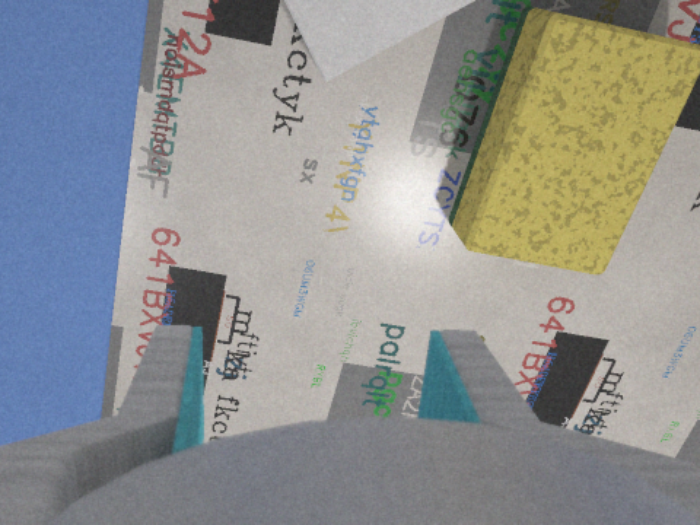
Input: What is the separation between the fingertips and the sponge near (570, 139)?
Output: Approximately 0.209 m
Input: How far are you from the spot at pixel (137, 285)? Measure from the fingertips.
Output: Approximately 0.233 m
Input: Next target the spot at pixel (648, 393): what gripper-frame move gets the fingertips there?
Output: 0.200 m right / 0.155 m down / 0.205 m forward
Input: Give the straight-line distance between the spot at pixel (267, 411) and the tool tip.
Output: Approximately 0.264 m
